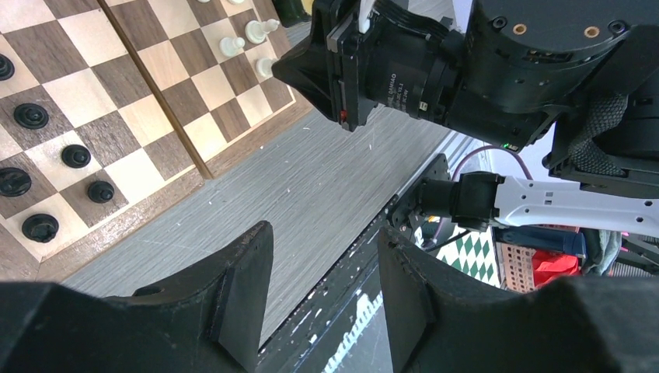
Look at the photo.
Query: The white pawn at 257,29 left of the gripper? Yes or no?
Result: Yes
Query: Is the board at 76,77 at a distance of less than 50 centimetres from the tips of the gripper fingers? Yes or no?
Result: Yes
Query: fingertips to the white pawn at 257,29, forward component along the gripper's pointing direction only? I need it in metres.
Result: 0.225 metres
